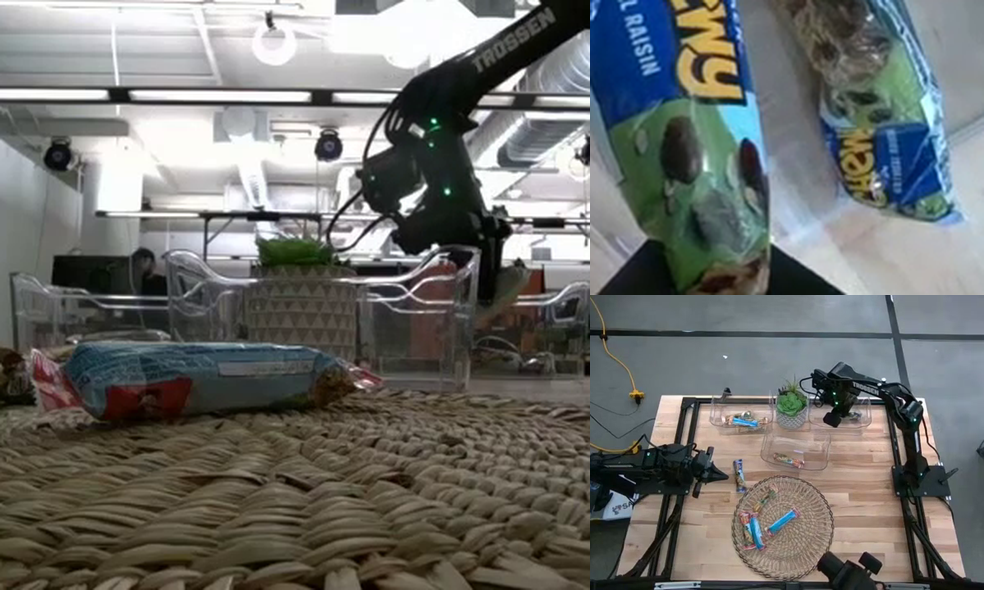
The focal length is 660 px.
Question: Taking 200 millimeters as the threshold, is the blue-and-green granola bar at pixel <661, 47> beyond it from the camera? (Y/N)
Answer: N

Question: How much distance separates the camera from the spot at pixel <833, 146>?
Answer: Approx. 197 millimeters

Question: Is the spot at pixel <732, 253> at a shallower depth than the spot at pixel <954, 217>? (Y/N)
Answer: Y

